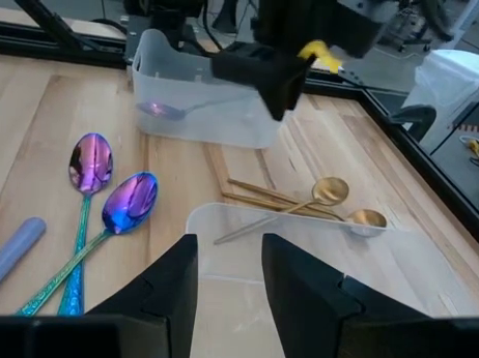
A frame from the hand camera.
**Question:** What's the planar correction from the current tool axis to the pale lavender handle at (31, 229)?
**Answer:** 0.155m to the left, then 0.075m down

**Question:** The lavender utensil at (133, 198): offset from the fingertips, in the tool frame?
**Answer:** 0.073m to the left, then 0.059m down, then 0.185m forward

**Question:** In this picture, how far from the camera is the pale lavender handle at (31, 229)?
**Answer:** about 0.282m

